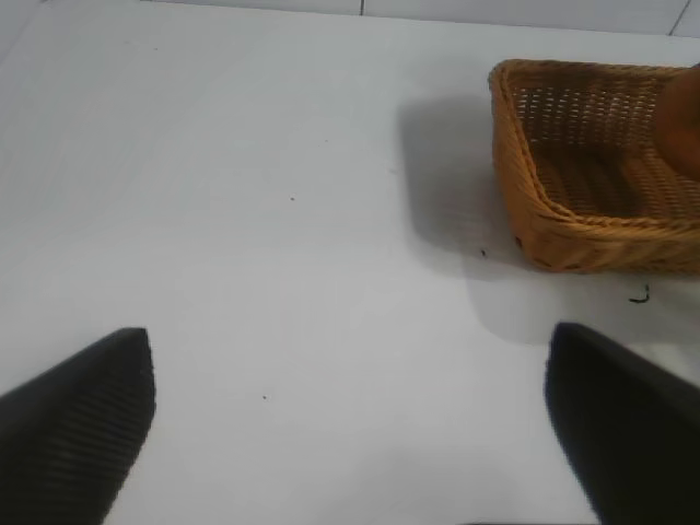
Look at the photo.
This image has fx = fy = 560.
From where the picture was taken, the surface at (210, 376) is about 409 mm away.
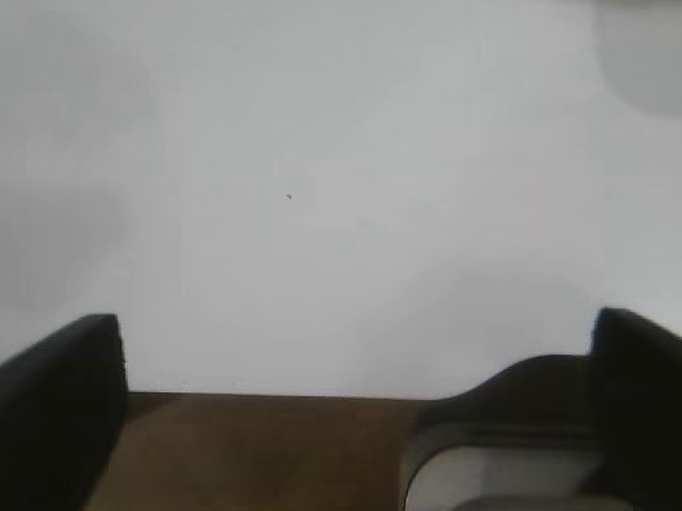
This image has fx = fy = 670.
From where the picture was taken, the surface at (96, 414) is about 115 mm away.
